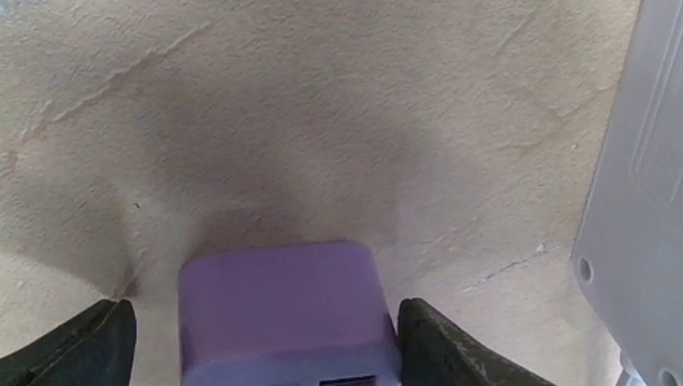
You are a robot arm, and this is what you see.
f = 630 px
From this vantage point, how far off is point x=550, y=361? Point x=550, y=361 sits about 20.5 cm away.
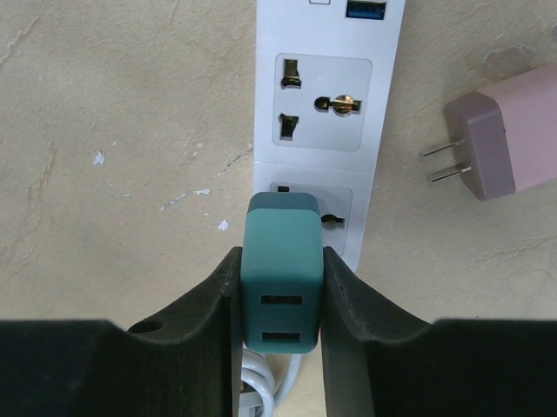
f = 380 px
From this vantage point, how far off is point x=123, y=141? Point x=123, y=141 sits about 18.7 cm away.
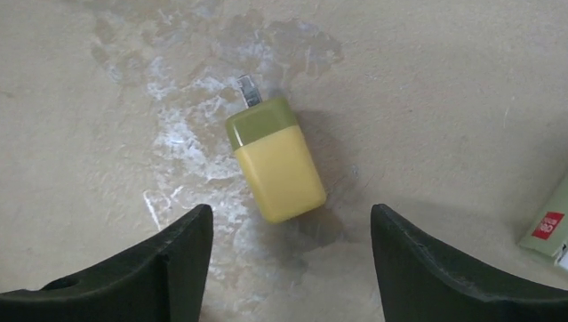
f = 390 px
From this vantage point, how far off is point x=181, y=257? Point x=181, y=257 sits about 10.8 cm away.
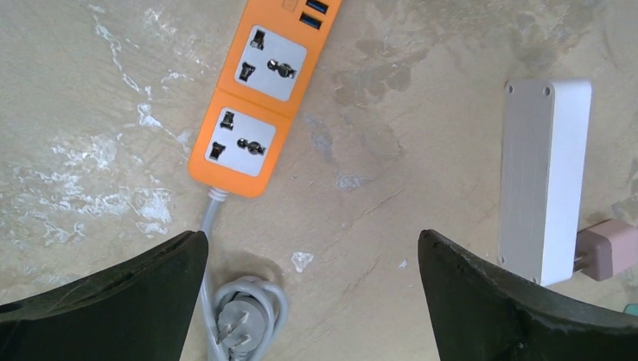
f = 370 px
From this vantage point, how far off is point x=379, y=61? Point x=379, y=61 sits about 25.6 cm away.
